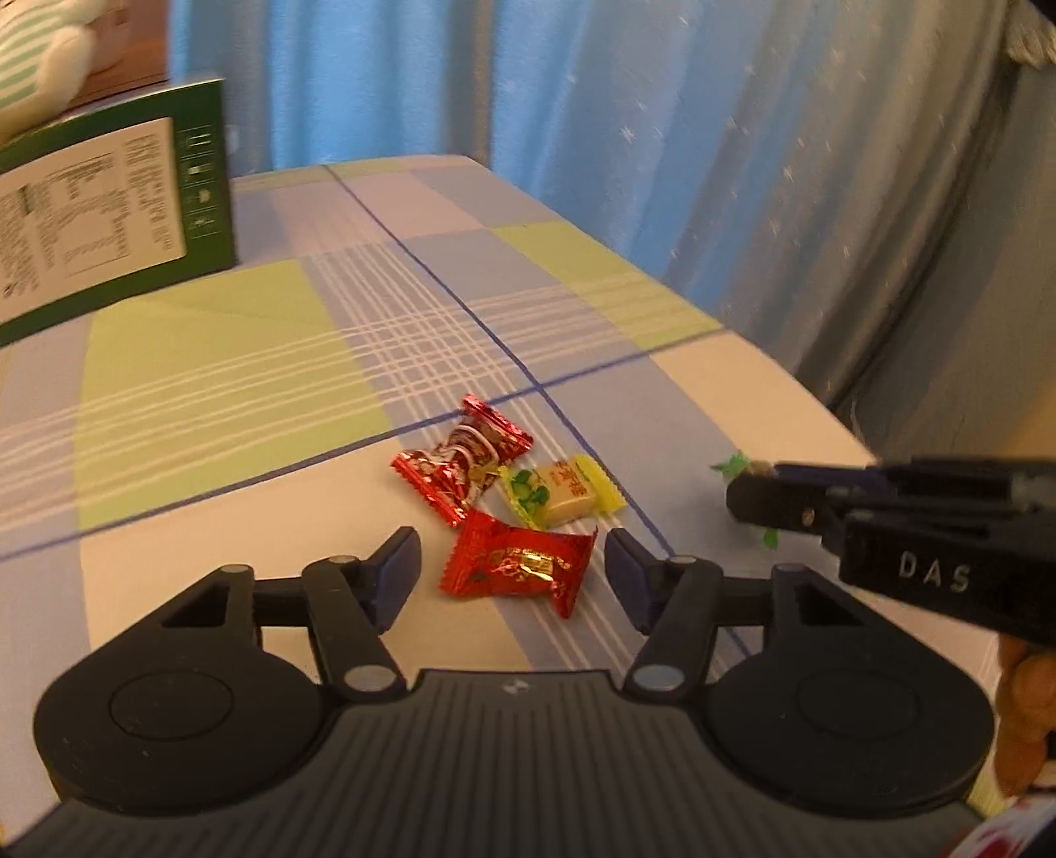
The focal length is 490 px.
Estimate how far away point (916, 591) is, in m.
0.089
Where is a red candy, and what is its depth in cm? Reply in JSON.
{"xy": [496, 558], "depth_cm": 15.9}
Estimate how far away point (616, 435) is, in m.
0.225
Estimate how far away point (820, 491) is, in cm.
13.3
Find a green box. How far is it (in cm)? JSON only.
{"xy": [152, 177], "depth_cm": 20.4}
